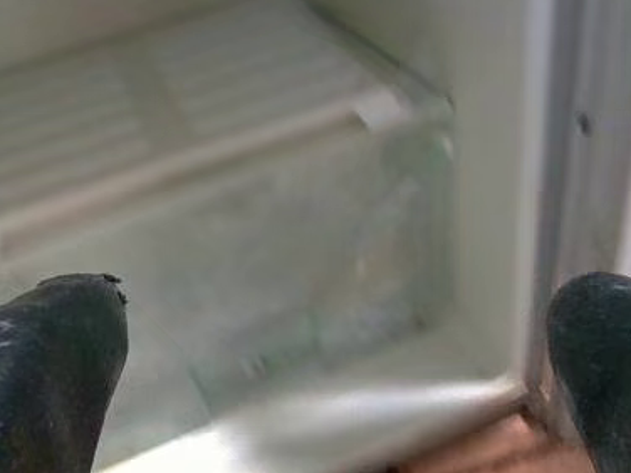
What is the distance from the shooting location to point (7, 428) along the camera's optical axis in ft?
0.20

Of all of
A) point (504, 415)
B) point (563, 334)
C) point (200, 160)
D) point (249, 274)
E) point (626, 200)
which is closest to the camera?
point (563, 334)

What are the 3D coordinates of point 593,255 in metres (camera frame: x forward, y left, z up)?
(0.412, -0.166, -0.012)

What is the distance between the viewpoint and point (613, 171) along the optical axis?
369 mm

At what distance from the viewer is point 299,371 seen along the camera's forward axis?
583mm

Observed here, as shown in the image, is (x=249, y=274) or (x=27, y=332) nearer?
(x=27, y=332)

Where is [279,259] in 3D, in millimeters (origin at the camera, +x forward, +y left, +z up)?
(504, 27, -17)

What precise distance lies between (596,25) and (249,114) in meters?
0.22

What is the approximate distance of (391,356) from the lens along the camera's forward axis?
1.953 ft

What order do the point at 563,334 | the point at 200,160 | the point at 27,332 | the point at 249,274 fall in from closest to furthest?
1. the point at 27,332
2. the point at 563,334
3. the point at 200,160
4. the point at 249,274

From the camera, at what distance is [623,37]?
1.073 feet

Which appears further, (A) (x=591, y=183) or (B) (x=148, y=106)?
(B) (x=148, y=106)

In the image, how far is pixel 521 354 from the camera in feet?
1.76

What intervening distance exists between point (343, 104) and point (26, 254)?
0.725 feet

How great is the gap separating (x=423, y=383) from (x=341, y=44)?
28.1 centimetres

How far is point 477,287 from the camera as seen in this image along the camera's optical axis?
0.55 m

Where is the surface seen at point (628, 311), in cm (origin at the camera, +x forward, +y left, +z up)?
(8.4, -3.8, -0.9)

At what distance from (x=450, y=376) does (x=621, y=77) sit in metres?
0.31

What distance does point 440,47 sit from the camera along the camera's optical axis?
1.529 feet

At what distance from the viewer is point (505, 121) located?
432 mm

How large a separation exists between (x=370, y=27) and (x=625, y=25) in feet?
0.82

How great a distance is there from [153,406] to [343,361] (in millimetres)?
165

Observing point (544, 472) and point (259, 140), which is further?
point (544, 472)
